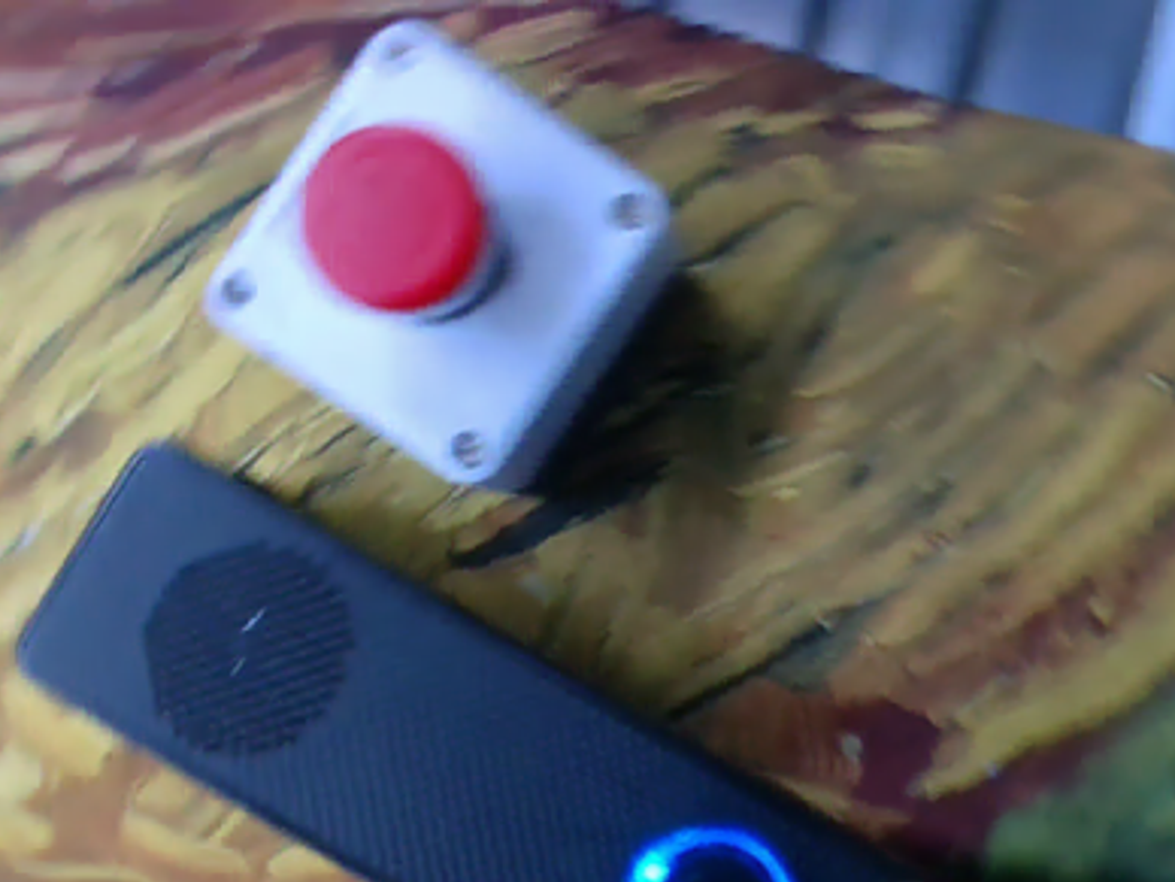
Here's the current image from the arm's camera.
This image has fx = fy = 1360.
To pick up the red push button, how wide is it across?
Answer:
roughly 3.2 cm
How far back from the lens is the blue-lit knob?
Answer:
roughly 27.8 cm
